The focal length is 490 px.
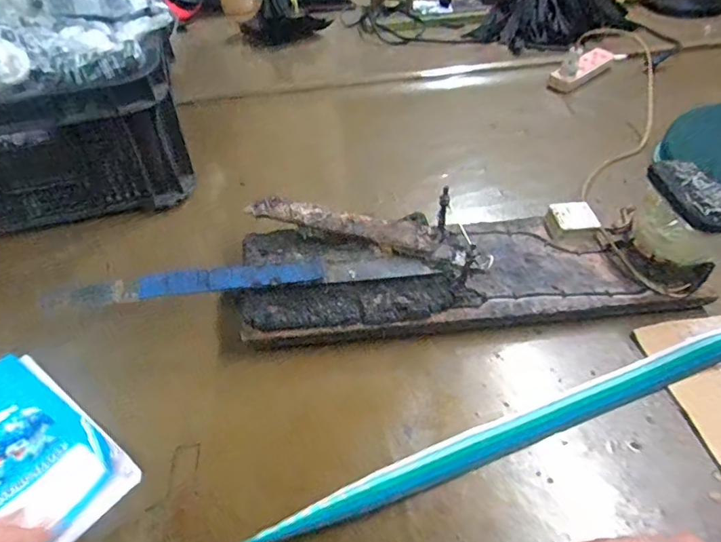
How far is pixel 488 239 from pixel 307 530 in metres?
0.395

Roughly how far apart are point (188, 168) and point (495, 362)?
1.663ft

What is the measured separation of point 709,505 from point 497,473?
173 millimetres

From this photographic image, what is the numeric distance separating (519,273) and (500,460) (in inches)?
8.67

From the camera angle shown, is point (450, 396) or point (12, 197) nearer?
point (450, 396)

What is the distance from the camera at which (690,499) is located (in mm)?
421

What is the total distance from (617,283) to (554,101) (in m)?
0.488

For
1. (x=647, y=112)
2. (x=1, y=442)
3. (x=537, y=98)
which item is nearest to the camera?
(x=1, y=442)

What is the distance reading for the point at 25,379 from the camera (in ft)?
1.572

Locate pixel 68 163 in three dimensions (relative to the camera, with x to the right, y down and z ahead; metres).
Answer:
(-0.393, -0.144, 0.635)

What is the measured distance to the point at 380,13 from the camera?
1.222 meters

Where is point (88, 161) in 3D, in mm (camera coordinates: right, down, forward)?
(-368, -146, 639)

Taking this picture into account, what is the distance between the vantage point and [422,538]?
1.292 ft

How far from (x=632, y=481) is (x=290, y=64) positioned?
3.621ft

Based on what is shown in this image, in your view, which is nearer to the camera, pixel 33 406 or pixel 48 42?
pixel 33 406

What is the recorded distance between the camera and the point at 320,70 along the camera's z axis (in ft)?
4.044

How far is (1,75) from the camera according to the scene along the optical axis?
542 millimetres

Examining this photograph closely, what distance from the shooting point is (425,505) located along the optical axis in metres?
0.411

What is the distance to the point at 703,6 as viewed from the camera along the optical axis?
116.8 centimetres

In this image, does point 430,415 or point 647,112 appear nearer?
point 430,415

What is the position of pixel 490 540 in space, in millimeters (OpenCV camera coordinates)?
(106, 221, 395)

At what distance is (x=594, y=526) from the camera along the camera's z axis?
399 millimetres

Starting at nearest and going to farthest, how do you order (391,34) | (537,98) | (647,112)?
(647,112) < (537,98) < (391,34)
